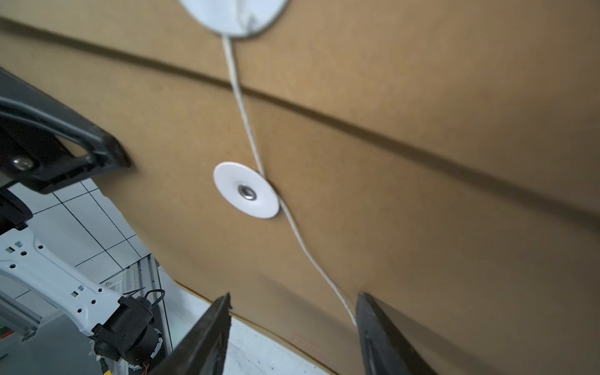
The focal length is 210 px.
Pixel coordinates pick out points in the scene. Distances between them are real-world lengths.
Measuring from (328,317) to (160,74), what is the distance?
129mm

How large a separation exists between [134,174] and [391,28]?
12.6 centimetres

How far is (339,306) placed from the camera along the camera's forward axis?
10.4 centimetres

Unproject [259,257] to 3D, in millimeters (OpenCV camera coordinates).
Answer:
(-17, 33, 108)

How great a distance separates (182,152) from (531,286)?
11.0cm

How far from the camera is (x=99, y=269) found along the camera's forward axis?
2.091ft

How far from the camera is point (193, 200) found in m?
0.10

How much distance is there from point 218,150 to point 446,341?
0.361ft

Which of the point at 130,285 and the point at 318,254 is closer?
the point at 318,254

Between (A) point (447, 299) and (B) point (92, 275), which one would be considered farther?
(B) point (92, 275)

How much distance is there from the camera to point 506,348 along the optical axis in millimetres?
71

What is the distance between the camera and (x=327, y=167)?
0.184ft

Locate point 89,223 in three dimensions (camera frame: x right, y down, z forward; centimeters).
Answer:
(-56.7, 9.3, 58.5)

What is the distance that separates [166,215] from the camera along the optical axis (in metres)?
0.13

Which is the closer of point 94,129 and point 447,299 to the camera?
point 447,299

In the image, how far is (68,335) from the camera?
519 millimetres

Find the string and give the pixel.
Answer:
[247,121]

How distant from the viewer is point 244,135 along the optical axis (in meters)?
0.06
